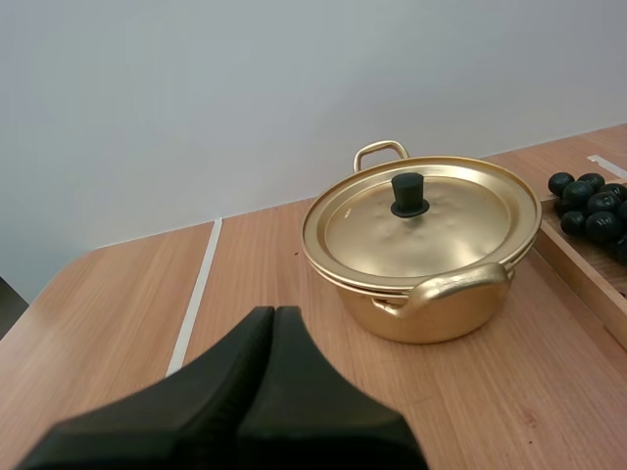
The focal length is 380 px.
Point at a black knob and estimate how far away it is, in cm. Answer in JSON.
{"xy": [408, 185], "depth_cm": 26.1}
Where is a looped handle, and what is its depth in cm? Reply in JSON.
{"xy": [386, 144], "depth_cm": 35.4}
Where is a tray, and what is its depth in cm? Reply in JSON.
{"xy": [589, 269], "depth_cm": 26.0}
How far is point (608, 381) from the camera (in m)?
0.22
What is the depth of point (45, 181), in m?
0.47
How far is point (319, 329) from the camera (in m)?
0.31
